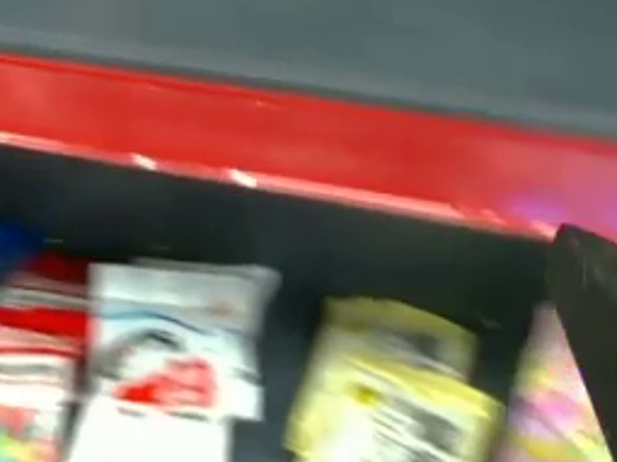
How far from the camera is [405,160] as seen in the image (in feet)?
1.04

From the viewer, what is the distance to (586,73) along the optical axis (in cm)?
34.2

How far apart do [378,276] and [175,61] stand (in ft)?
1.61

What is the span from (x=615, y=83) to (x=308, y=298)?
1.597 feet

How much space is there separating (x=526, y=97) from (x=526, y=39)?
5.6 centimetres

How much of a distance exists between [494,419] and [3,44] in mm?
549

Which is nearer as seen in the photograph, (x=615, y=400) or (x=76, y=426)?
(x=615, y=400)

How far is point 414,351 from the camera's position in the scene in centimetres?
74.9

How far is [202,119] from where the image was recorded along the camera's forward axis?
320mm

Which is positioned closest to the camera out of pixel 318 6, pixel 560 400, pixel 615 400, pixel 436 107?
pixel 615 400

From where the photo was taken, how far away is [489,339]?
2.599 feet

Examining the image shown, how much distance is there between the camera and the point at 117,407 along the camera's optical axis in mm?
633

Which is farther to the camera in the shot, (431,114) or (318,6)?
(318,6)

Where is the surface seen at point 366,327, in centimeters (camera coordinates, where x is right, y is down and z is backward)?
(5.2, 9.2, -76.4)

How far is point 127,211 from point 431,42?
1.618 feet

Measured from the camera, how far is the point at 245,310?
0.71 meters

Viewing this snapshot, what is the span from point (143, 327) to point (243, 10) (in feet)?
1.25

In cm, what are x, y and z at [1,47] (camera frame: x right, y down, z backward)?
(-13.0, -7.8, -32.5)

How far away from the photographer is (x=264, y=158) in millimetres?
322

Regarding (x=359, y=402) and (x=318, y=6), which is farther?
(x=359, y=402)

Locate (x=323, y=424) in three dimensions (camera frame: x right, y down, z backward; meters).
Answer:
(0.010, 0.161, -0.661)

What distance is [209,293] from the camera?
2.350 ft

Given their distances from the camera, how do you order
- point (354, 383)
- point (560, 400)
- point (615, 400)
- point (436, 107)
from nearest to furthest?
point (615, 400) → point (436, 107) → point (560, 400) → point (354, 383)
